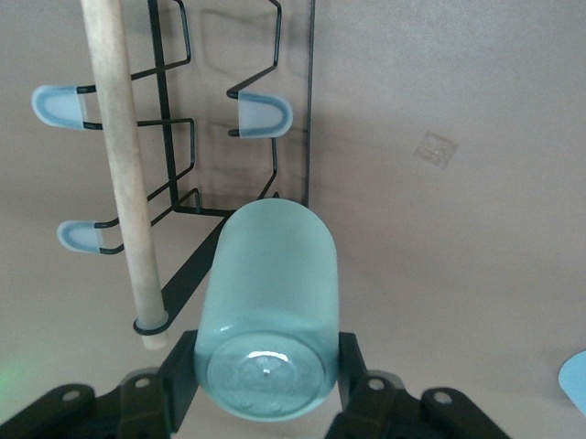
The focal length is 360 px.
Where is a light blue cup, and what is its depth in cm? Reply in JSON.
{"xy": [267, 336], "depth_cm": 12.5}
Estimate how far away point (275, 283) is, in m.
0.140
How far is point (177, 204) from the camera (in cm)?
33.8
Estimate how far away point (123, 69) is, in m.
0.137
